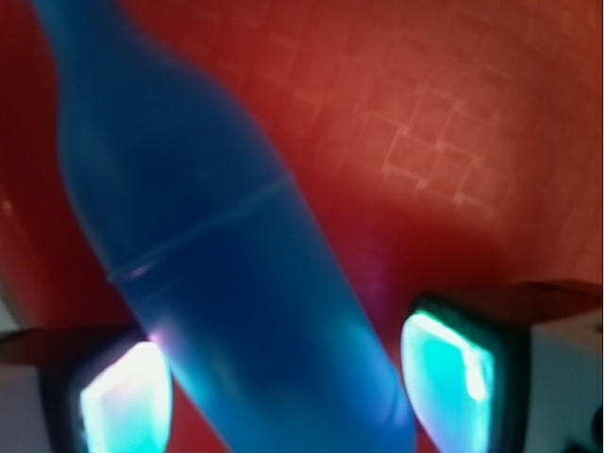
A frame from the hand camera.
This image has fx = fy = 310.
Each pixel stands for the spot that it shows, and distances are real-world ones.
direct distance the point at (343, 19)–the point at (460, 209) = 0.06m.
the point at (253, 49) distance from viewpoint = 0.07m.
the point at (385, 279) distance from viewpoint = 0.09m.
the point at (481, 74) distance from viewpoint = 0.07m.
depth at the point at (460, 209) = 0.08m.
